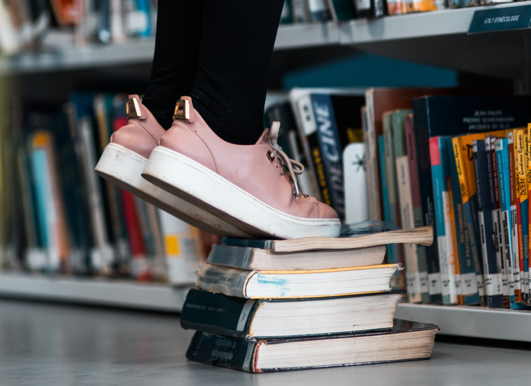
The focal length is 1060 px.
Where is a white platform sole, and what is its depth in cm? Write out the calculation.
Location: (229, 198)
Edges: (146, 163), (334, 237)
Span in the image = sqrt((334 - 146)**2 + (237 - 163)**2) = 202 px
Actual span ~ 24.7 cm
Depth = focal length * actual span / span in the image = 1060 * 24.7 / 202 = 129.6 cm
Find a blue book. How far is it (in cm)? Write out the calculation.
Location: (506, 211)
Edges: (501, 138), (511, 303)
Span in the image = sqrt((511 - 501)**2 + (303 - 138)**2) = 165 px
Actual span ~ 22.7 cm
Depth = focal length * actual span / span in the image = 1060 * 22.7 / 165 = 145.8 cm
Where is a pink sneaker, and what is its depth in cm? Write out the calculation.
Location: (237, 179)
Edges: (159, 141), (337, 232)
Span in the image = sqrt((337 - 159)**2 + (232 - 141)**2) = 200 px
Actual span ~ 24.8 cm
Depth = focal length * actual span / span in the image = 1060 * 24.8 / 200 = 131.4 cm
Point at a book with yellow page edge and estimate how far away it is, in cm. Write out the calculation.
Location: (315, 349)
Edges: (188, 355), (432, 342)
Span in the image = sqrt((432 - 188)**2 + (355 - 342)**2) = 244 px
Actual span ~ 31.2 cm
Depth = focal length * actual span / span in the image = 1060 * 31.2 / 244 = 135.5 cm
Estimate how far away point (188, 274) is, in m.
1.902
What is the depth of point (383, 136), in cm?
162.7
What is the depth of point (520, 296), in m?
1.448
